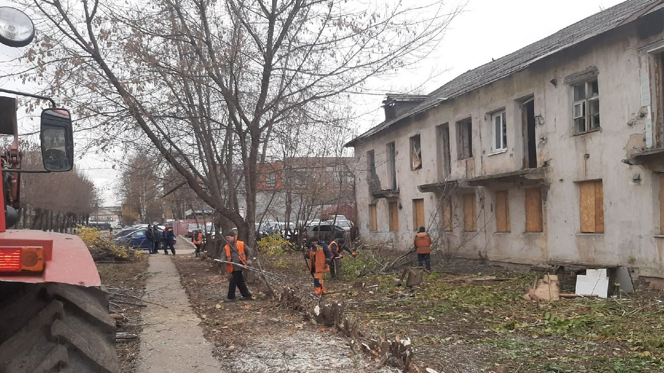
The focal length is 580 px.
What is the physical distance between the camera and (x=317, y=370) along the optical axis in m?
6.27

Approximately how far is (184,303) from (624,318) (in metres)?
7.97

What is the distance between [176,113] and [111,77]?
1759mm

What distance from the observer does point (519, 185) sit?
17.3m

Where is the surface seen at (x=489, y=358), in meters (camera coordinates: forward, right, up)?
(7.10, 1.92, -2.10)

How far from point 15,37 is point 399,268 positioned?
49.6 feet

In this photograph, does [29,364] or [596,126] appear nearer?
[29,364]

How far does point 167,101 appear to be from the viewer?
14.2m

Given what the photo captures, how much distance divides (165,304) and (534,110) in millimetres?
11285

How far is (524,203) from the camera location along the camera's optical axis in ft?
56.7

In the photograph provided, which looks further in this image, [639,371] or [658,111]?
[658,111]

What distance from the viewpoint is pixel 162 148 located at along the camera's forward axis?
14078 mm

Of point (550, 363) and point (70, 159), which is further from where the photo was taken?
point (550, 363)

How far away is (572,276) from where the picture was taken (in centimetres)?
1330

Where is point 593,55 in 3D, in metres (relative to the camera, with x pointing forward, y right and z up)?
(14.26, 6.39, 3.21)

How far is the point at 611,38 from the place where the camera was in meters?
13.7

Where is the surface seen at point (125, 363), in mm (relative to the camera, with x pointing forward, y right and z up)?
(6645, -2355, -2018)

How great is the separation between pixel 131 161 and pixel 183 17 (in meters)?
6.00

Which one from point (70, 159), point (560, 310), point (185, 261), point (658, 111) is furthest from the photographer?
point (185, 261)

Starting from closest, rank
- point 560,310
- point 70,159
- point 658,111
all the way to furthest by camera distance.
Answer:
point 70,159 → point 560,310 → point 658,111

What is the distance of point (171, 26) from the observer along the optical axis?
13.2 metres

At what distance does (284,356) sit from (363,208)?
76.9 ft

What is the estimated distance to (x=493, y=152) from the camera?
18.5 m
